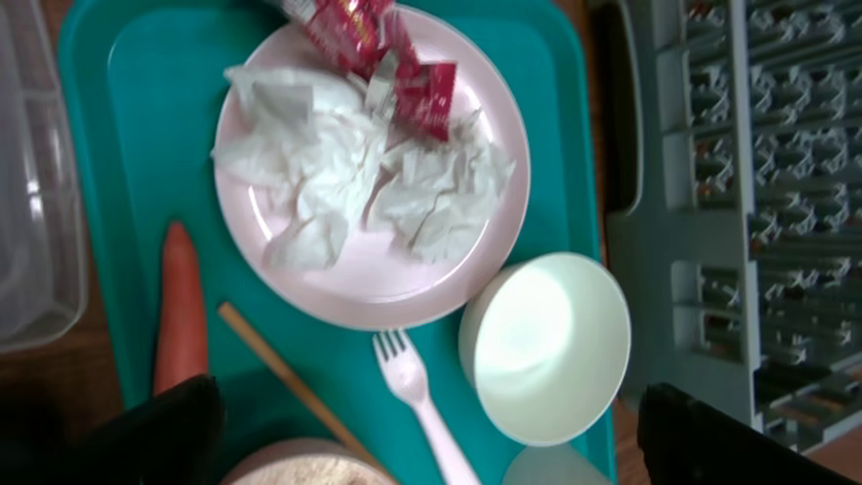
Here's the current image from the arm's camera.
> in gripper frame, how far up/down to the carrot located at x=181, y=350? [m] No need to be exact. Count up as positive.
-0.07
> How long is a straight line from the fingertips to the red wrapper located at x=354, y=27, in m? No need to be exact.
0.19
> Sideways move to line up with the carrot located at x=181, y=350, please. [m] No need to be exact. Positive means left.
+0.13
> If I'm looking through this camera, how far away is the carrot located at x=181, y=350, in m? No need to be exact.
0.22
